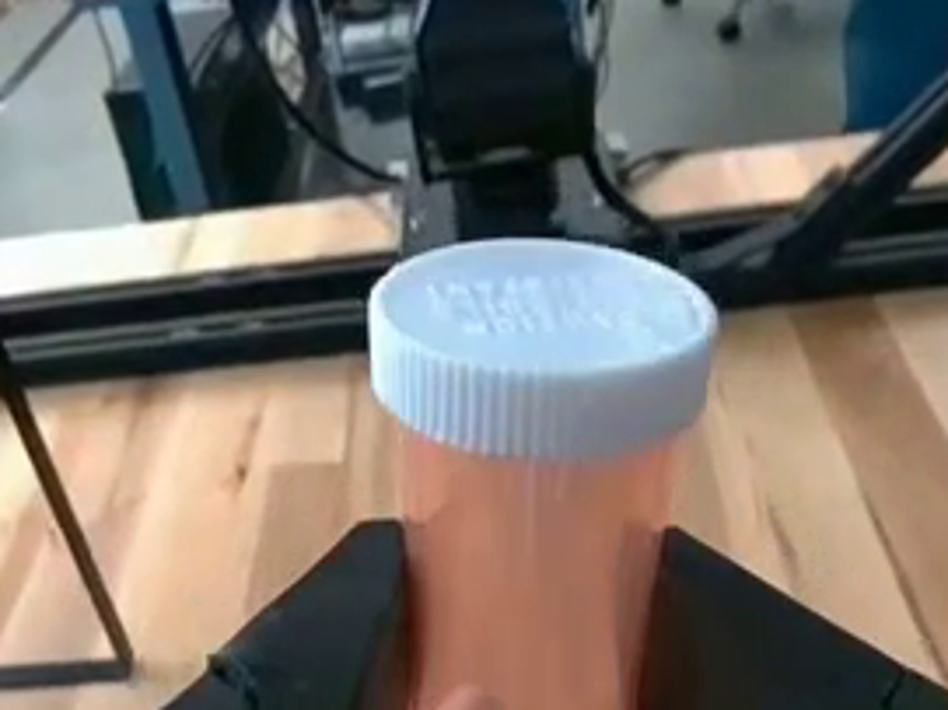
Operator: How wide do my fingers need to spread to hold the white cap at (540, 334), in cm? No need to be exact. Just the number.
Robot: 3
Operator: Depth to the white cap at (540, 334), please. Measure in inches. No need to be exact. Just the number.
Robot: 4
